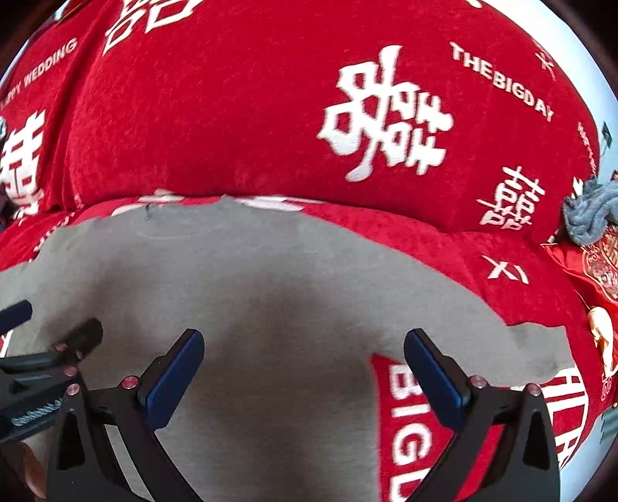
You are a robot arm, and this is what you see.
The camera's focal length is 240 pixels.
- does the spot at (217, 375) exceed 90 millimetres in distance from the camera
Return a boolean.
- True
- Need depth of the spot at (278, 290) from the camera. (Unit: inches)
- Approximately 8.3 inches.
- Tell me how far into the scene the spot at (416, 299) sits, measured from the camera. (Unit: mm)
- Approximately 224 millimetres.
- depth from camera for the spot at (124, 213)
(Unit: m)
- Approximately 0.283 metres.
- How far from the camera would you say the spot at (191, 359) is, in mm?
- Approximately 92 millimetres.
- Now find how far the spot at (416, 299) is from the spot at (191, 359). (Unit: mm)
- Approximately 213 millimetres.
